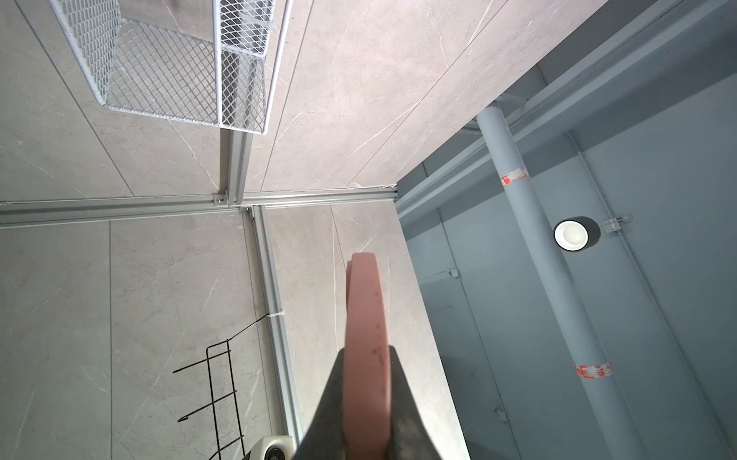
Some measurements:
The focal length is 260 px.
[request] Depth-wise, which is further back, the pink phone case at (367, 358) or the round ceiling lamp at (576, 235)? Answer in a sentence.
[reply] Looking at the pink phone case at (367, 358) and the round ceiling lamp at (576, 235), the one further back is the round ceiling lamp.
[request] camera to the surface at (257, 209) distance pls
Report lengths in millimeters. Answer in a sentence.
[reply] From the look of it, the surface at (257, 209) is 677 millimetres from the camera.
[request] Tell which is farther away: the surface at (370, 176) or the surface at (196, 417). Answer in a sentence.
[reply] Of the surface at (370, 176) and the surface at (196, 417), the one sitting further away is the surface at (370, 176).
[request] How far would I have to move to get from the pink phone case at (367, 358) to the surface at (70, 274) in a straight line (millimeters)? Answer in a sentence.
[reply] The straight-line distance between the pink phone case at (367, 358) and the surface at (70, 274) is 715 millimetres.
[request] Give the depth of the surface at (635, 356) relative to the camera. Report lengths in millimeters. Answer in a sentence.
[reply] The scene depth at the surface at (635, 356) is 1933 millimetres.
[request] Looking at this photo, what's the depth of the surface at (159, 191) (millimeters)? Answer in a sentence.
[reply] The scene depth at the surface at (159, 191) is 562 millimetres.
